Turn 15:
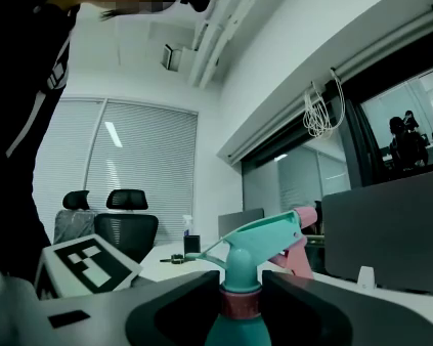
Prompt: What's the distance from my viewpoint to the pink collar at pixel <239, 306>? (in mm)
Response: 77 mm

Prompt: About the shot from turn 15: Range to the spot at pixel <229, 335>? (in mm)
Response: 71 mm

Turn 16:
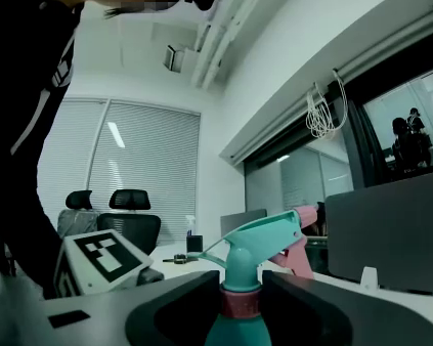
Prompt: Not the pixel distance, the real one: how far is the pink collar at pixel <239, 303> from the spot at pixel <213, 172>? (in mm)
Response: 1767 mm

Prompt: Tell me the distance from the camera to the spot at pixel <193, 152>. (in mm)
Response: 1856 mm

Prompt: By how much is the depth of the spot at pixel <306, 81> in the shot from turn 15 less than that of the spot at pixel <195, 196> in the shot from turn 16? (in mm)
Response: 912 mm

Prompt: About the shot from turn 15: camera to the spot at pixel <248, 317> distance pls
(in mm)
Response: 74 mm

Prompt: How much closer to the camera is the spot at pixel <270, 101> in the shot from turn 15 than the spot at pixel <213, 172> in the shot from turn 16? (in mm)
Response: 827 mm

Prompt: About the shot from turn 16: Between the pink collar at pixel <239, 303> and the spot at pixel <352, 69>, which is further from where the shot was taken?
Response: The spot at pixel <352, 69>

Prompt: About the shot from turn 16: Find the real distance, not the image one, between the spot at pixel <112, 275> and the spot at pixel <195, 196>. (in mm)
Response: 1626 mm

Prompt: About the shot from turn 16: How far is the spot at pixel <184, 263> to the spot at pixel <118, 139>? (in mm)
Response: 1576 mm

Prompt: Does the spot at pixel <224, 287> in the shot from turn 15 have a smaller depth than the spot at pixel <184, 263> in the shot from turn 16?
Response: Yes

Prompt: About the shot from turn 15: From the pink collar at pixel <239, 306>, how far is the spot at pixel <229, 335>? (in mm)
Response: 25 mm

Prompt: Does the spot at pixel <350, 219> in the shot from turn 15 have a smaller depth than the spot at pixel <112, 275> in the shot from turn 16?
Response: No

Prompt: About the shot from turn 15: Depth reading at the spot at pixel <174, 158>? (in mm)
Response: 1765 mm

